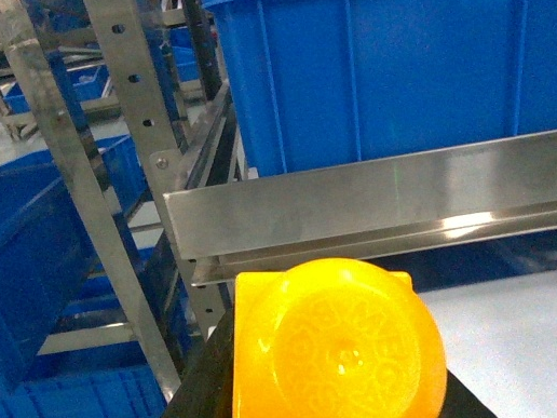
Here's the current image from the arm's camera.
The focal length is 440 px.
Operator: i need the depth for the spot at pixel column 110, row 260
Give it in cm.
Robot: 53 centimetres
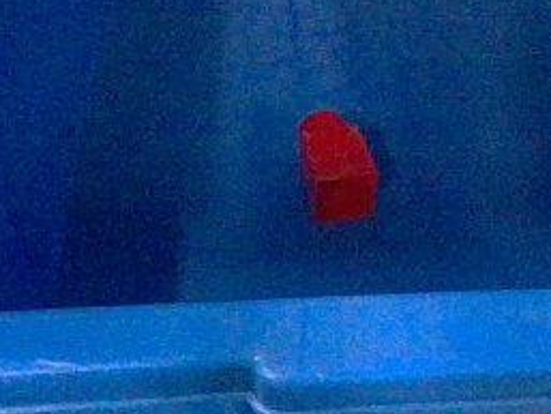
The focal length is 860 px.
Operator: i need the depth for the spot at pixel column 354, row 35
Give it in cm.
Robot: 57 centimetres
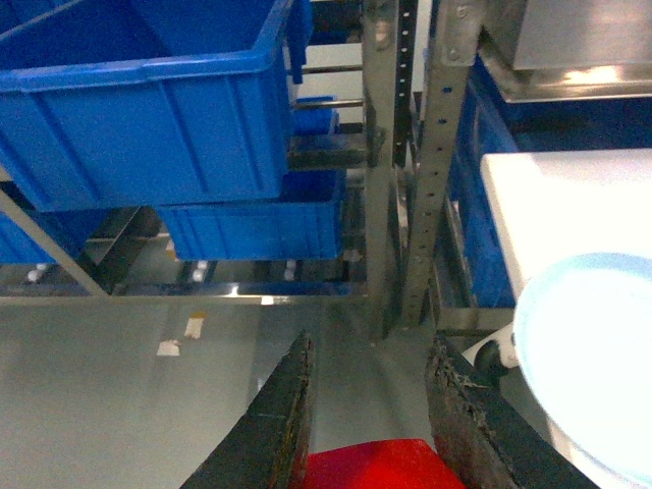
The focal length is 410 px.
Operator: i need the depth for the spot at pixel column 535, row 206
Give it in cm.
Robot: 43 centimetres
